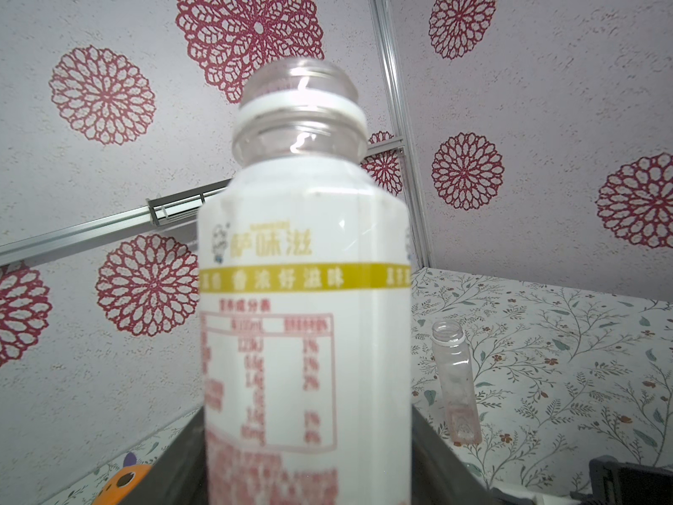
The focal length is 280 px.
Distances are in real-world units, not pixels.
The point at (187, 256) is how far from the point at (193, 479)? -> 631 millimetres.
Measure the point at (549, 335) to the point at (139, 44), straight line. -> 948 millimetres.
The point at (15, 188) is how far from the point at (234, 187)? -> 672 millimetres.
Does the camera see the point at (139, 44) at a greater distance than the point at (15, 188)? Return a boolean. -> True
Checking: how far is the point at (549, 335) from my camera right now? -> 557 millimetres.
